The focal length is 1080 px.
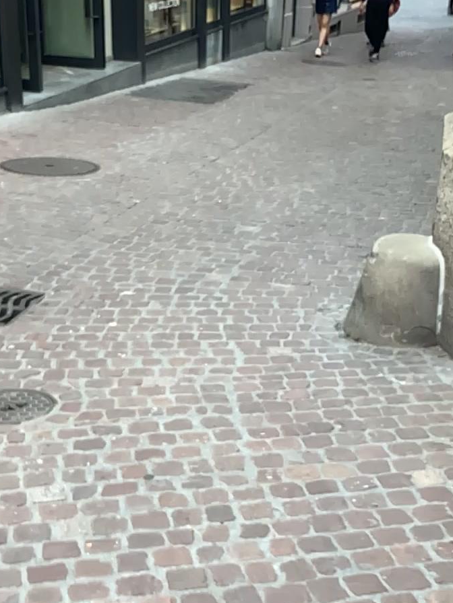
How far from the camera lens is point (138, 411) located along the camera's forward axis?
12.0ft

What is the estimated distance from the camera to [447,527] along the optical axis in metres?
2.91

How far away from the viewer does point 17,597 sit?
258 centimetres

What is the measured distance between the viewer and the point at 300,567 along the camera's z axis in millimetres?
2719

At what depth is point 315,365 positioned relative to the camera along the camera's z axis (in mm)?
4078

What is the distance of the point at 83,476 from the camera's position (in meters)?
3.20

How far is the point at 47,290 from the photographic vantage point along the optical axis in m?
4.99
